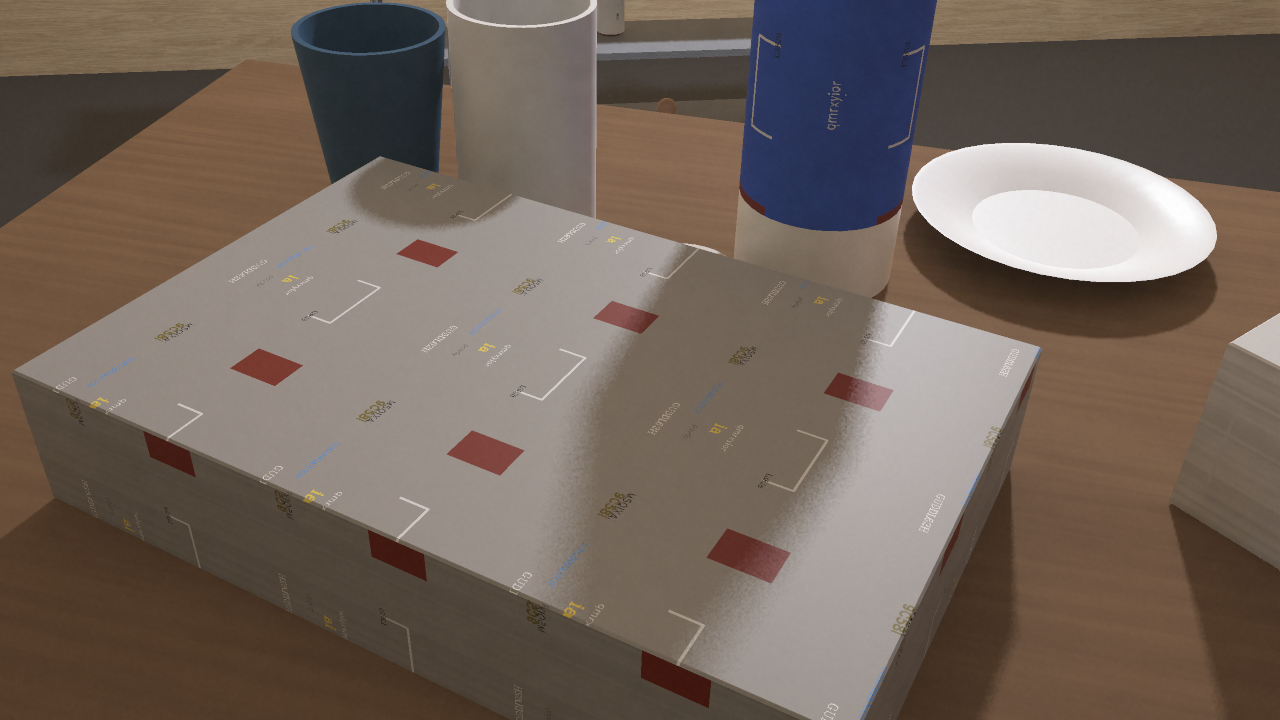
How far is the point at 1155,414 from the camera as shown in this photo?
49.0 centimetres

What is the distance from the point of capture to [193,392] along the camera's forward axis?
1.286 feet

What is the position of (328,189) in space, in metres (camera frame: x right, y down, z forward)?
(-0.134, -0.073, 0.512)

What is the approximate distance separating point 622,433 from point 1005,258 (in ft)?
0.870

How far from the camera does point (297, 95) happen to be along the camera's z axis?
73.4cm

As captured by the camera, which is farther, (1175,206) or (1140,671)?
(1175,206)

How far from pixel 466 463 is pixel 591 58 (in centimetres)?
25.2

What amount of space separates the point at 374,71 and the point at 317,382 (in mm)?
201

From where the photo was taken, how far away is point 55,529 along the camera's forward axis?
419 mm

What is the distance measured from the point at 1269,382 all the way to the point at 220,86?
611mm

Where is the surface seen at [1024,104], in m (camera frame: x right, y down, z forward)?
(0.953, -0.633, 2.958)

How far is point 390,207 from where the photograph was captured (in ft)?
1.640

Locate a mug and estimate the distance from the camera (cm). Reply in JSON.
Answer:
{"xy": [526, 97], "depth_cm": 53.7}

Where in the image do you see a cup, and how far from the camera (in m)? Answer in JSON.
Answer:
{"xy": [374, 85], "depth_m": 0.548}

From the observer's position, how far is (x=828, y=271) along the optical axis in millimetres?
540

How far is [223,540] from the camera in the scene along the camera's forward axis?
0.387m

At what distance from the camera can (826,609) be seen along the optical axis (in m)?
0.321

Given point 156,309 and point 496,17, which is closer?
point 156,309

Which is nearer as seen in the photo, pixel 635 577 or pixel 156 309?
pixel 635 577
